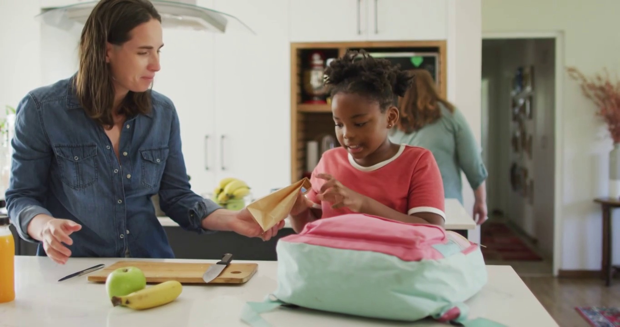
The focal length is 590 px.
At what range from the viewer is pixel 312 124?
417 cm

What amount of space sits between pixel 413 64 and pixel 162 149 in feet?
7.36

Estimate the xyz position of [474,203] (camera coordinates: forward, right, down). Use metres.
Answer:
(3.51, 0.98, 0.24)

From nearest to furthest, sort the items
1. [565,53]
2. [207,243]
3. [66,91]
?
[66,91] → [207,243] → [565,53]

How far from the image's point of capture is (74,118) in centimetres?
154

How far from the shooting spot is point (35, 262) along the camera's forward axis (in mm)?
1521

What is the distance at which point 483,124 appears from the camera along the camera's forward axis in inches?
330

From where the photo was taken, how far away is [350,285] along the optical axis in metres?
1.01

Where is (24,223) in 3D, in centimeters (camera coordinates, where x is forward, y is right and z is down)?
(141, -68, 14)

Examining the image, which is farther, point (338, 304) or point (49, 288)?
point (49, 288)

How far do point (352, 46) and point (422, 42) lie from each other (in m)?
0.43

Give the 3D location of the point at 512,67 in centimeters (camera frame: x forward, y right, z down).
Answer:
(715, 246, -116)

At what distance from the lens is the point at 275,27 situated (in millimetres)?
3691

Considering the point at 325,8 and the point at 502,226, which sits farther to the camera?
the point at 502,226

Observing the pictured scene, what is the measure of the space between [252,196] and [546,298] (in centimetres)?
233

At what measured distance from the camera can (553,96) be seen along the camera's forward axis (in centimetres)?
537

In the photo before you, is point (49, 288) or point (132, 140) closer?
point (49, 288)

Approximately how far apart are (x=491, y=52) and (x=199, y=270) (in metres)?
7.49

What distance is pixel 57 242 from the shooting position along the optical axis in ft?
4.06

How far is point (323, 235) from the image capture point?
1.10 metres

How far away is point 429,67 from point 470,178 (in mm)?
906

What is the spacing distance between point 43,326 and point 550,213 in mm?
5239

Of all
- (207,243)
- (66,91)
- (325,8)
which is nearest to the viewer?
(66,91)
